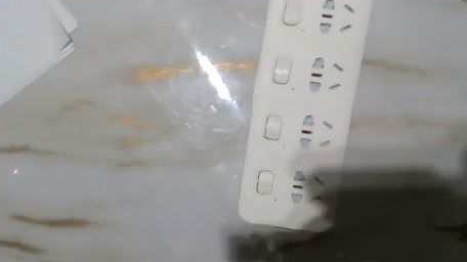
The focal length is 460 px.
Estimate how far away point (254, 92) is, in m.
0.347
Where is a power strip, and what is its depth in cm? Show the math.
Location: (317, 16)
Endpoints: (254, 94), (351, 111)
Size in the image = √((351 - 254)² + (111 - 94)²) = 98 px
Actual size ≈ 7.2 cm
Depth = focal length · actual size / size in the image = 460 · 7.2 / 98 = 33.8 cm
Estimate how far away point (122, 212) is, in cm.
39.2
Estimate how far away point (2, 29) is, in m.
0.386
